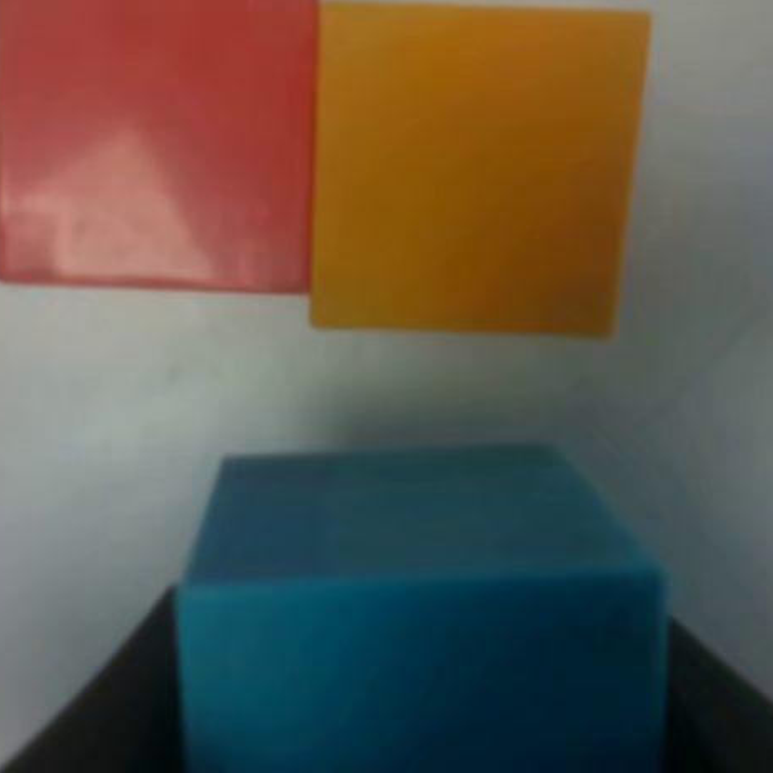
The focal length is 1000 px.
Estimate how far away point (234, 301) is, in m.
0.168
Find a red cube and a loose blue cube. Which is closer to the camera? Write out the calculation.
Red cube: pixel (151, 129), depth ≈ 12.8 cm
Loose blue cube: pixel (418, 631), depth ≈ 9.5 cm
Compare the depths: 9.5 < 12.8
Closer: loose blue cube
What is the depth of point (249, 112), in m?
0.128
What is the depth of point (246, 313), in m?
0.168
